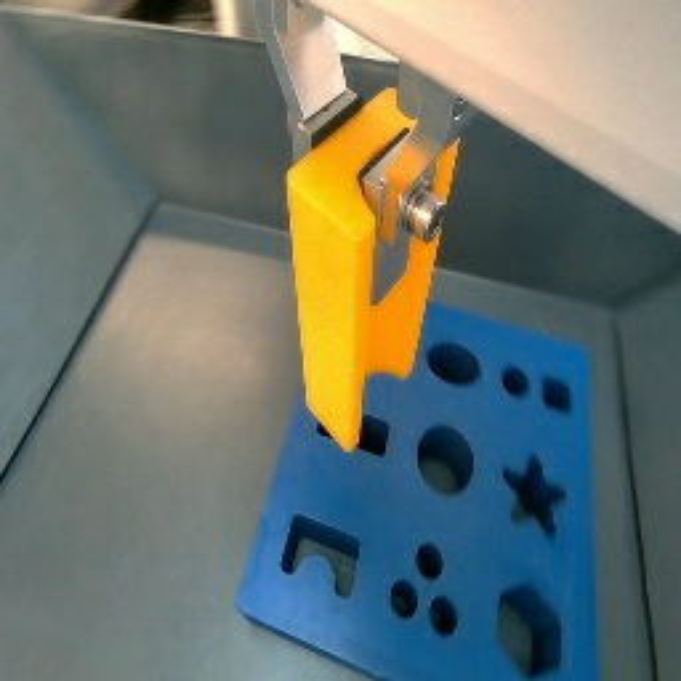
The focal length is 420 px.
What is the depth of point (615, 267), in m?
0.40
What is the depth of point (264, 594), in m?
0.28
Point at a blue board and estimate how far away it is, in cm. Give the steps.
Location: (456, 541)
Endpoints: (272, 493), (591, 493)
Span in the image = 591 - 272 = 319 px
Physical span ≈ 23.4 cm
Distance = focal length * physical span / span in the image = 420 * 23.4 / 319 = 30.8 cm
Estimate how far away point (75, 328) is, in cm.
42.5
